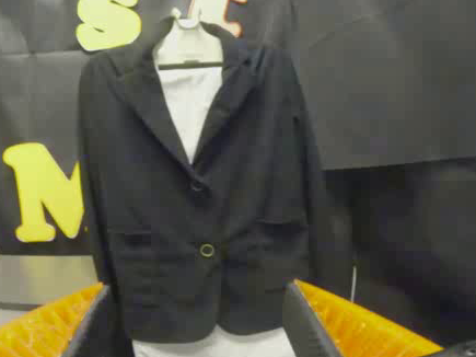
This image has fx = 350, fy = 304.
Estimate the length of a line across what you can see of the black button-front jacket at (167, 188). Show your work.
Actual size ≈ 42.5 cm
Edge pixels: (85, 213), (313, 145)
Size in the image = √((313 − 85)² + (213 − 145)²) = 238 px
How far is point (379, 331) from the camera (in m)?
0.097
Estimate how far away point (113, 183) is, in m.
0.560
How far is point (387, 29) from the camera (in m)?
0.626
